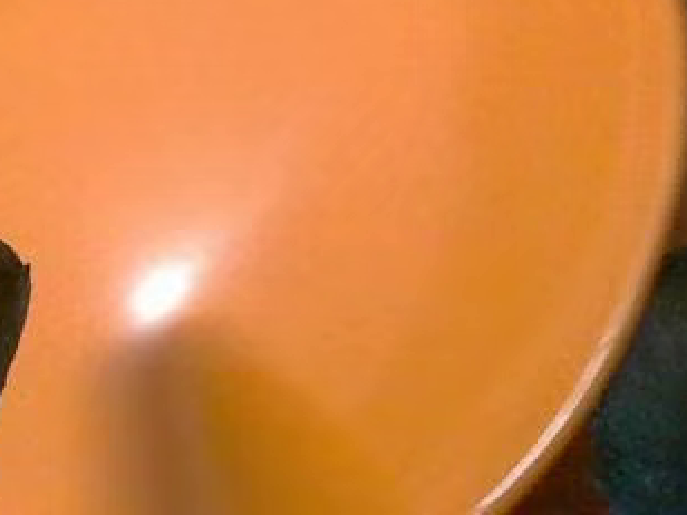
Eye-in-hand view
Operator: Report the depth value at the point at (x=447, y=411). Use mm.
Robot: 103 millimeters, roughly.
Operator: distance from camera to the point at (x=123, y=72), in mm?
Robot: The point at (x=123, y=72) sits about 132 millimeters away.
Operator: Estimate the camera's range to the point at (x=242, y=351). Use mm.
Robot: It's about 119 millimeters away.
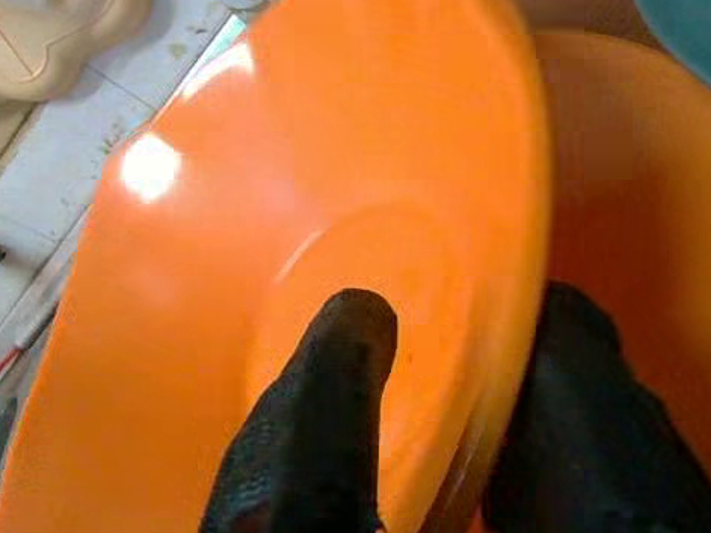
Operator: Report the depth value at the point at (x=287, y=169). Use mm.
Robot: 221 millimeters, roughly.
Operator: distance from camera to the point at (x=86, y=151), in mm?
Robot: The point at (x=86, y=151) sits about 604 millimeters away.
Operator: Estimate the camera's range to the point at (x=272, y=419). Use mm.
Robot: It's about 68 millimeters away.
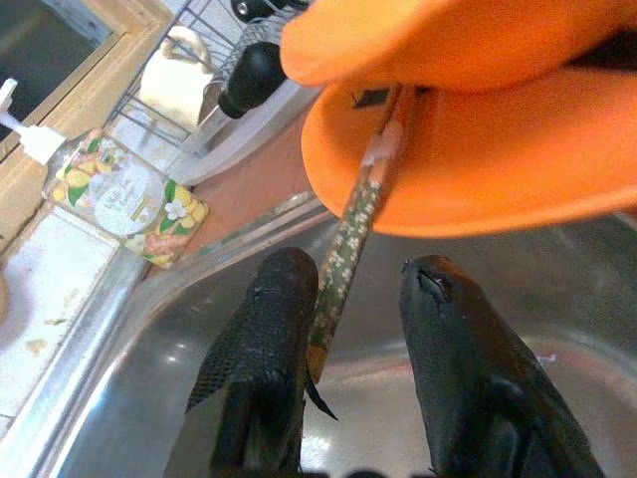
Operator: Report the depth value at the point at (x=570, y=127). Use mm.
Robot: 119 millimeters, roughly.
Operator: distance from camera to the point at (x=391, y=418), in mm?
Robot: The point at (x=391, y=418) sits about 308 millimeters away.
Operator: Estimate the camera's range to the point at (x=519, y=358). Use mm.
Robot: It's about 64 millimeters away.
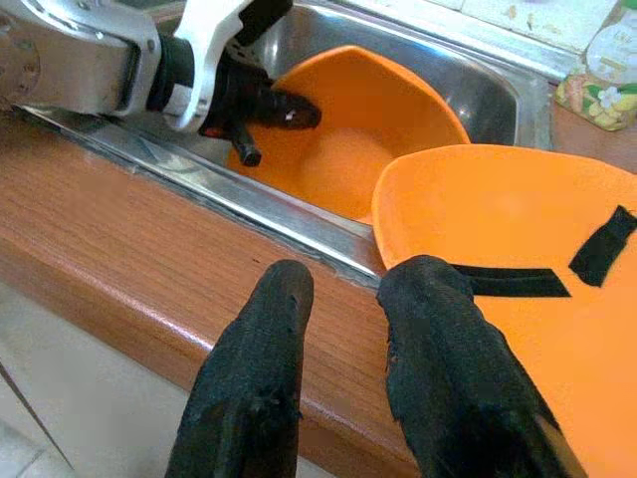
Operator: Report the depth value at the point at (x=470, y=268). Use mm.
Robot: 193 millimeters, roughly.
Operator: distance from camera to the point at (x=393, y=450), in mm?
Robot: The point at (x=393, y=450) sits about 134 millimeters away.
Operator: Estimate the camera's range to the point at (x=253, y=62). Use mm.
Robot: It's about 271 millimeters away.
